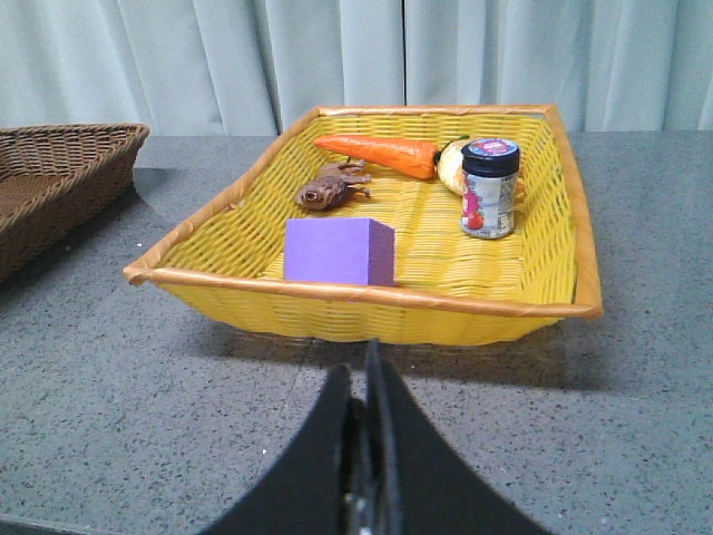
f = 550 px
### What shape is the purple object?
A rectangular box

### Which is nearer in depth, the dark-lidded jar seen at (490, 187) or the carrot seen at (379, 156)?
dark-lidded jar

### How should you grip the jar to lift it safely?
Firmly around its sides, keeping it upright

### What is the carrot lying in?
The yellow basket

